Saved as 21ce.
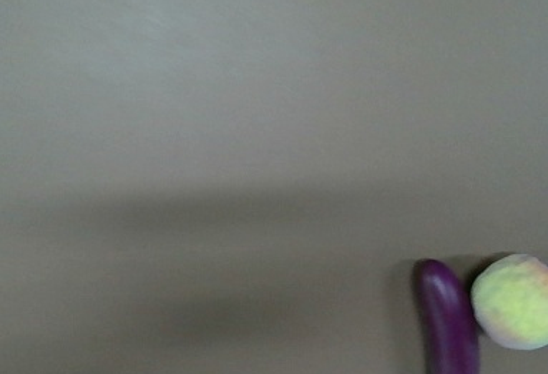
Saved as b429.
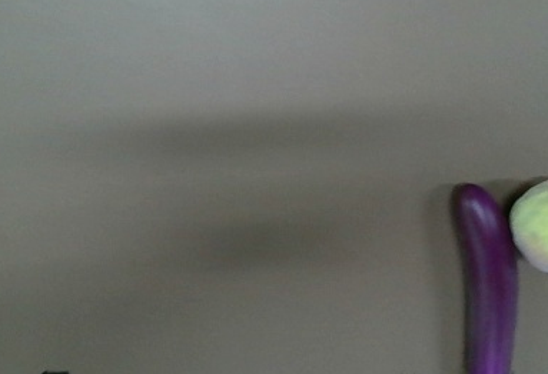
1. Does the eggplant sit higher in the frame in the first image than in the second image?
no
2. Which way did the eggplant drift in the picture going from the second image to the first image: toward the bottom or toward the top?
toward the bottom
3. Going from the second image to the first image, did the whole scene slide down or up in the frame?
down
